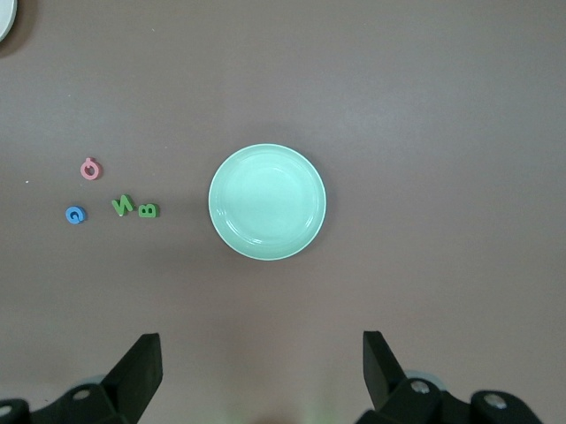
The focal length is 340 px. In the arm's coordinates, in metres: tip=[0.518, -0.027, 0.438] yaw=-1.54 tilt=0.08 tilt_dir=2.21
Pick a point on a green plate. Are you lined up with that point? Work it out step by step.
Green plate: at (266, 194)
Spot straight below the gripper: (293, 206)
Gap right in the image ~ -0.046 m
Gap up in the image ~ 0.021 m
Image right, in the arm's axes = (cos(yaw), sin(yaw)) = (cos(-1.54), sin(-1.54)) = (0.031, -1.000)
Image up, in the arm's axes = (-sin(yaw), cos(yaw)) = (1.000, 0.031)
Move = gap right * image right + gap up * image up = -0.046 * (0.031, -1.000) + 0.021 * (1.000, 0.031) = (0.020, 0.047) m
New position = tip + move = (0.518, -0.027) + (0.020, 0.047) = (0.538, 0.020) m
Distance to move = sqrt(0.020**2 + 0.047**2) = 0.051 m
Lined up (within 0.02 m)? 0.051 >= 0.02, so no
